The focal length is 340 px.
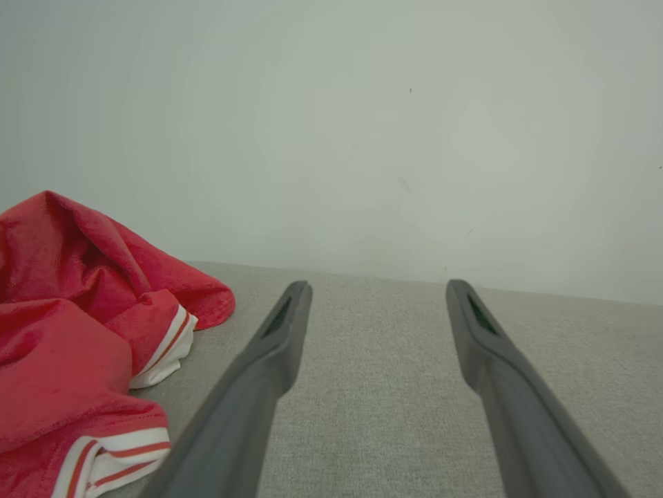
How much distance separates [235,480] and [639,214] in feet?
3.02

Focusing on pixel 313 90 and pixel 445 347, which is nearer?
pixel 445 347

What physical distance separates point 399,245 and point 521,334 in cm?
37.1

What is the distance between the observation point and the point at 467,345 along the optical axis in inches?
3.06

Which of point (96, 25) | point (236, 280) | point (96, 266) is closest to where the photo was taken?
point (96, 266)

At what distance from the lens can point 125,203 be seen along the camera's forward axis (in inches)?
26.10

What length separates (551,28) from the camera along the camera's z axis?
1.821 feet

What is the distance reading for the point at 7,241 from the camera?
178mm

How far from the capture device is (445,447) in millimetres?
205

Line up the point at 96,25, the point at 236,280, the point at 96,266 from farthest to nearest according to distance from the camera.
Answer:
the point at 96,25, the point at 236,280, the point at 96,266

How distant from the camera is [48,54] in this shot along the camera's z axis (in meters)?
0.58

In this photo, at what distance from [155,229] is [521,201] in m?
0.72

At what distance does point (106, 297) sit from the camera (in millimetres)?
230

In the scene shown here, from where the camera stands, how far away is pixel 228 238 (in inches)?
26.75

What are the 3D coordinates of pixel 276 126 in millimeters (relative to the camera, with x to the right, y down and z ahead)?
(-94, -214, 610)

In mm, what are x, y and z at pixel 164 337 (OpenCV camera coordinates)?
(-109, 58, 231)

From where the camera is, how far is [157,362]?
0.770 feet

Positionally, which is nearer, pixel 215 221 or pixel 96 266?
pixel 96 266

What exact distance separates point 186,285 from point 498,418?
0.28 metres

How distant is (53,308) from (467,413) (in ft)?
0.85

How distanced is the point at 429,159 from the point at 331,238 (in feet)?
0.80

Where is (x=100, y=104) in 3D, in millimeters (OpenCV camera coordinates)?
(-384, -241, 604)

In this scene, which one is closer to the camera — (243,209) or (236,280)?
(236,280)
